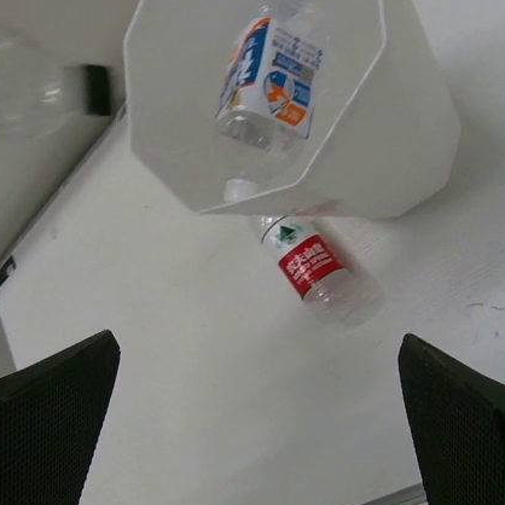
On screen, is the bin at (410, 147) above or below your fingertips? above
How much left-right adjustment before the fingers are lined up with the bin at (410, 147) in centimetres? 10.9 centimetres right
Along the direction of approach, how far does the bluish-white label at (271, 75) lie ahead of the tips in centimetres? 24.2 centimetres
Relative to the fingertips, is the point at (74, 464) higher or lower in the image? lower
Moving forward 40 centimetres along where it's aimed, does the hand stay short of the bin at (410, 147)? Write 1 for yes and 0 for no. 0
